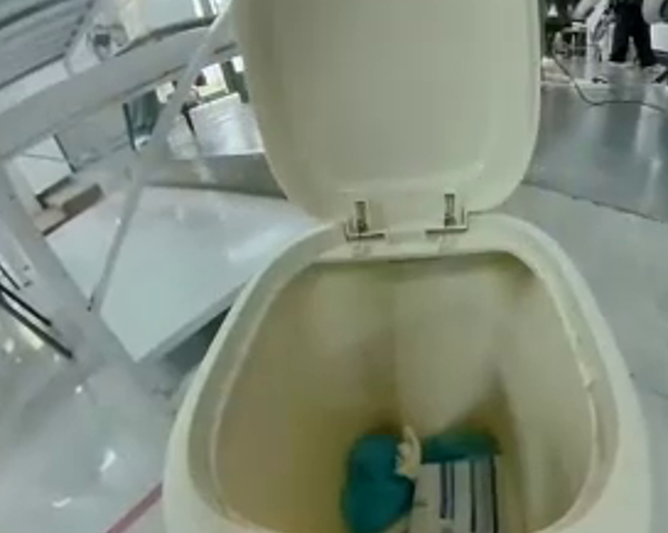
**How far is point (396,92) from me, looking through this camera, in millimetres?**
about 268mm

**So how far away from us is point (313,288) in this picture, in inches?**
about 12.1in

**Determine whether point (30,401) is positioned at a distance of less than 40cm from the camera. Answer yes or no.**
no

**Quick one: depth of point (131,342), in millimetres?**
about 672mm

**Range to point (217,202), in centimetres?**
about 127.4cm

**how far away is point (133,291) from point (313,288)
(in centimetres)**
about 72.3cm

